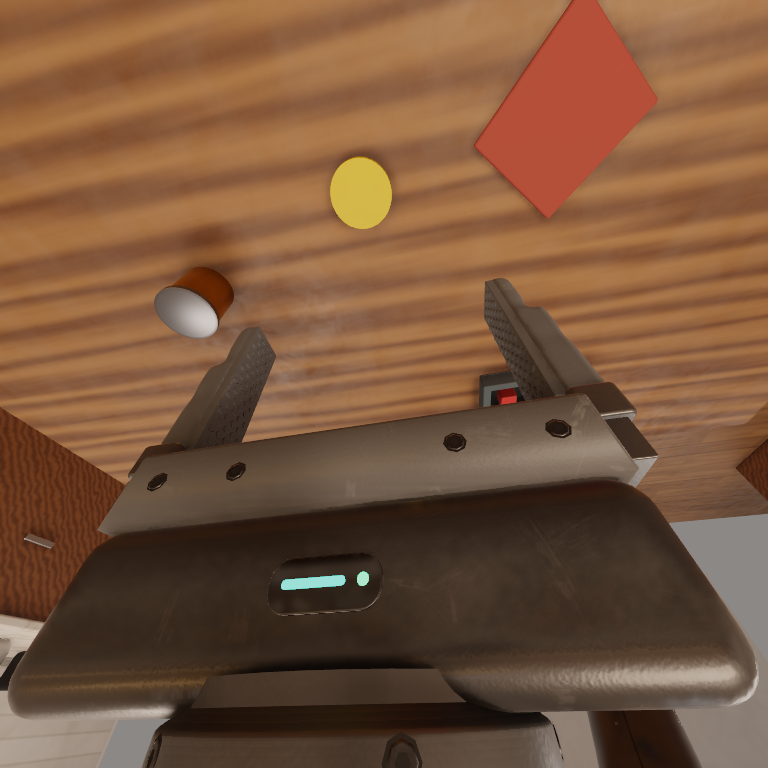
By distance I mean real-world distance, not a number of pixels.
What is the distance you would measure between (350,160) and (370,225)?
5.7 cm

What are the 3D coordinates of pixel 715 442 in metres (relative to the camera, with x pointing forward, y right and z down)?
(1.985, 2.196, 0.388)

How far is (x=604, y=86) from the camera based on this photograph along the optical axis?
247 mm

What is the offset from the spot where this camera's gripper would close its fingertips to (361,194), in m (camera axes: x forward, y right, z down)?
(0.142, -0.016, -0.154)

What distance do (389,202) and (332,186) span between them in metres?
0.06

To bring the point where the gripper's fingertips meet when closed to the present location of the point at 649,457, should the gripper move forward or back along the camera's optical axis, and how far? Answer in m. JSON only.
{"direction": "back", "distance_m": 0.085}

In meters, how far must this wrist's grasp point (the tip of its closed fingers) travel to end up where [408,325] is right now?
0.26

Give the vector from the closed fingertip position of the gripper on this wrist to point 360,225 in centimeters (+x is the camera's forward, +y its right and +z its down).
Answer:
(16.1, -1.8, -13.4)

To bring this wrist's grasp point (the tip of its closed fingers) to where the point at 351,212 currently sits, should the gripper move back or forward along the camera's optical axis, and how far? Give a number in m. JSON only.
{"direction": "forward", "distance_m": 0.152}

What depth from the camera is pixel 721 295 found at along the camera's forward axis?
0.38 meters

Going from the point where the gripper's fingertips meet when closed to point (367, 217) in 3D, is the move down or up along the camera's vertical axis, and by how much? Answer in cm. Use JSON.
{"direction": "up", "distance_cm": 13.9}

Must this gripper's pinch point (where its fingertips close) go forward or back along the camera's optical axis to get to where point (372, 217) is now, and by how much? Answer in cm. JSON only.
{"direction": "forward", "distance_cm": 15.6}

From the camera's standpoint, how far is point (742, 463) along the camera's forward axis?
2.14 metres

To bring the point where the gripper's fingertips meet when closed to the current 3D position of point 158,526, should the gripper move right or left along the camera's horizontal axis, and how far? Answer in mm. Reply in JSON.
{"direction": "left", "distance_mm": 42}

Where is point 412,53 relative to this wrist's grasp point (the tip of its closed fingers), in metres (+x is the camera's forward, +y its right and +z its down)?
(0.085, 0.029, -0.229)

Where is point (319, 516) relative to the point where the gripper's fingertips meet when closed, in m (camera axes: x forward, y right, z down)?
(-0.093, -0.006, 0.057)

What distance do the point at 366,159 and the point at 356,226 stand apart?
0.06 meters

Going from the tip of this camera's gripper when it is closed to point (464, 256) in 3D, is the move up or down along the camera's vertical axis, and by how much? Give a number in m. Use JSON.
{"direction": "up", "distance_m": 0.115}

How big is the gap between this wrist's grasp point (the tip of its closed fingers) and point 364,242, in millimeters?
221

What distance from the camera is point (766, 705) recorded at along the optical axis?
321.3 cm
